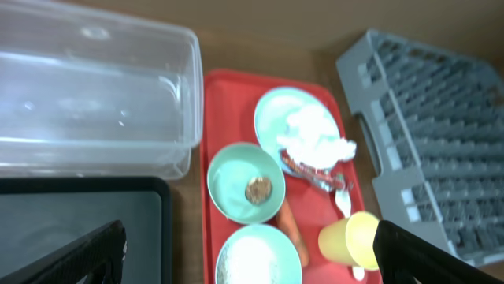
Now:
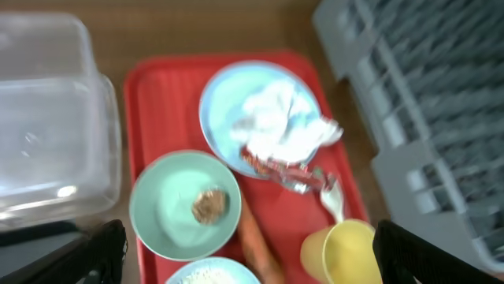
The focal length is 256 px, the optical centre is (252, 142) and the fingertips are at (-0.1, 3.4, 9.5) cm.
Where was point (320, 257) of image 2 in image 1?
[342, 237]
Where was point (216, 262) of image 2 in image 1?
[266, 229]
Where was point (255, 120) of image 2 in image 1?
[296, 131]
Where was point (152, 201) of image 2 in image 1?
[214, 178]
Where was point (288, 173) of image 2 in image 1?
[315, 176]
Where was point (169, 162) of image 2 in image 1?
[234, 149]
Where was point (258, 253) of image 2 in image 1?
[293, 230]
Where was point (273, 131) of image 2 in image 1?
[307, 141]
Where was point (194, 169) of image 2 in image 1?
[249, 158]
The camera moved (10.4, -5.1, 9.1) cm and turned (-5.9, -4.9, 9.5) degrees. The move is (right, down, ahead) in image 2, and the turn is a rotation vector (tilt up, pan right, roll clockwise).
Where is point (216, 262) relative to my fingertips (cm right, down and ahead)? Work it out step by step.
In image 1: (266, 229)
Lens distortion: small
Corrected for the turn = (266, 229) rotated by (5.9, 4.9, -9.5) degrees = (299, 196)
Parallax in x = 299 - 216 = 83 px
Pixels from centre = 299 - 252 = 47 px
Depth = (focal length × move right - pixels from centre × move ahead) / parallax = (256 × 10.4 - 47 × 9.1) / 83 = (2662.4 - 427.7) / 83 = 2234.7 / 83 = 26.9 cm
Right of the camera = (x - centre x) × depth / focal length = (216 - 252) × 26.9 / 256 = -3.8 cm
Down from the camera = (y - centre y) × depth / focal length = (262 - 142) × 26.9 / 256 = 12.6 cm
From the fingertips = (right, down, depth) - fingertips = (-3.8, 12.6, 26.9) - (-0.1, 3.4, 9.5) = (-3.7, 9.2, 17.4) cm
Between the fingers? no
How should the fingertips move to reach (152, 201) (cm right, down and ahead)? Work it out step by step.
In image 1: (214, 178)
Lens distortion: small
Corrected for the turn = (214, 178) rotated by (5.9, 4.9, -9.5) degrees = (241, 155)
Parallax in x = 241 - 152 = 89 px
Pixels from centre = 241 - 252 = -11 px
Depth = (focal length × move right - pixels from centre × move ahead) / parallax = (256 × 10.4 - (-11) × 9.1) / 89 = (2662.4 - (-100.1)) / 89 = 2762.5 / 89 = 31.0 cm
Right of the camera = (x - centre x) × depth / focal length = (152 - 252) × 31.0 / 256 = -12.1 cm
Down from the camera = (y - centre y) × depth / focal length = (201 - 142) × 31.0 / 256 = 7.1 cm
From the fingertips = (right, down, depth) - fingertips = (-12.1, 7.1, 31.0) - (-0.1, 3.4, 9.5) = (-12.0, 3.7, 21.5) cm
Between the fingers? no
